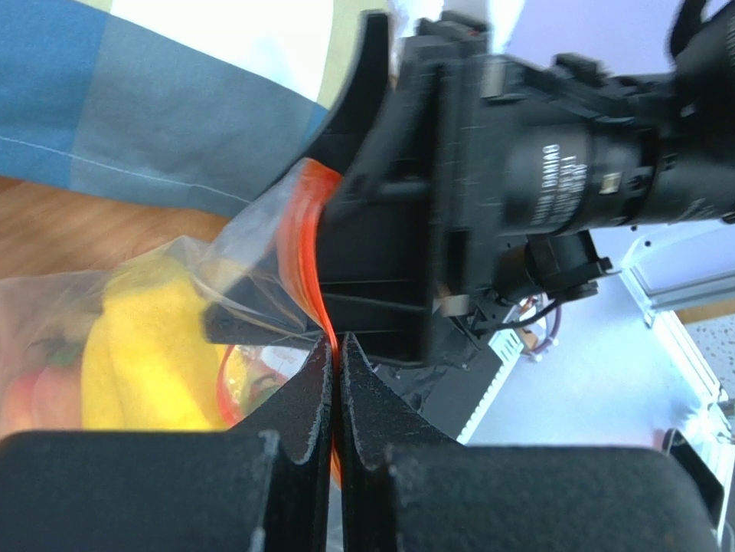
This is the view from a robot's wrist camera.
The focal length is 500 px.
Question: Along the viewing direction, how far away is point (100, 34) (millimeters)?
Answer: 266 millimeters.

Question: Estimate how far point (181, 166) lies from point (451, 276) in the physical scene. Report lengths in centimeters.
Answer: 22.8 centimeters.

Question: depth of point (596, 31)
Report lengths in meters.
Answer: 0.655 meters.

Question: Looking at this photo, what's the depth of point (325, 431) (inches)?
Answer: 3.1 inches.

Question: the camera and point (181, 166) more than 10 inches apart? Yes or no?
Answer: Yes.

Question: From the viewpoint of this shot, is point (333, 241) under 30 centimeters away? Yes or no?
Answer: Yes.

